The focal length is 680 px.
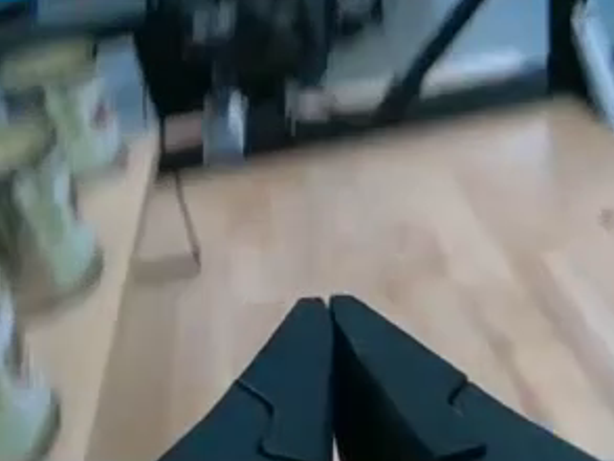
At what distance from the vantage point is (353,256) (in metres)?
0.623

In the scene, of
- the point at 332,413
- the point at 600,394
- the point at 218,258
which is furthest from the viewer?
the point at 218,258

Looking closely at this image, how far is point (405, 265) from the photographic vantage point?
23.56 inches

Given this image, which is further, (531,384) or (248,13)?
(248,13)

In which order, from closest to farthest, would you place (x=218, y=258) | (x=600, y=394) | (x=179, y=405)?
(x=600, y=394)
(x=179, y=405)
(x=218, y=258)

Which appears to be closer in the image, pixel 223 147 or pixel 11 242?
pixel 11 242

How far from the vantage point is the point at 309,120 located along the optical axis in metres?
0.837

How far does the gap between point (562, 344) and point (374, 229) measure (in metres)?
0.217

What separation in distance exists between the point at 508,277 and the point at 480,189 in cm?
14.4

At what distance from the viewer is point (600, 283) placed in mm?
538

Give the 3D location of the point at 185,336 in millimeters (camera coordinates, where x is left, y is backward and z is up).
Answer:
(102, -564, -88)

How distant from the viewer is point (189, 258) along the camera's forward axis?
66.4 cm

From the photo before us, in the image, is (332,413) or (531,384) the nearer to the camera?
(332,413)

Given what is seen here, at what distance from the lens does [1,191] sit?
12.46 inches

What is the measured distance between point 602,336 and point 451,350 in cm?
10.4

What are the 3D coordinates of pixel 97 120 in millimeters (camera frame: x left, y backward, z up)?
(153, -482, 80)

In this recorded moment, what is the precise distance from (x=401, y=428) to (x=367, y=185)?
0.666 m

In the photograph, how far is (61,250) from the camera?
35.2 cm

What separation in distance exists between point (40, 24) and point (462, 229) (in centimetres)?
80.2

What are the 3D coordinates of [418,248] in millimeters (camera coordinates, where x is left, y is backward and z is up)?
(-98, -616, -15)

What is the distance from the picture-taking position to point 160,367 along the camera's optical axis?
1.757 feet

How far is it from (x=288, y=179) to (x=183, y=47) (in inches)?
16.84

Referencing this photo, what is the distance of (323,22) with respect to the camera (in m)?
0.640
